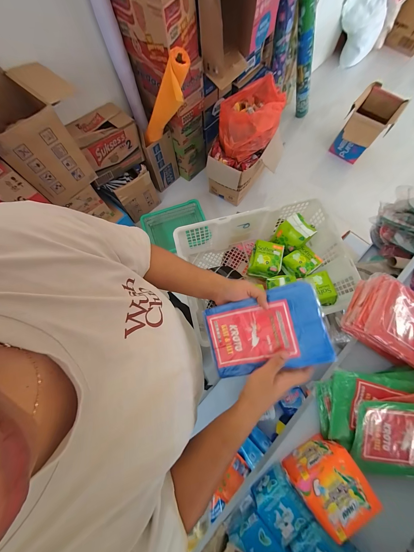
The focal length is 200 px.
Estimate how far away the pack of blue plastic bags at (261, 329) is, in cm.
36.5
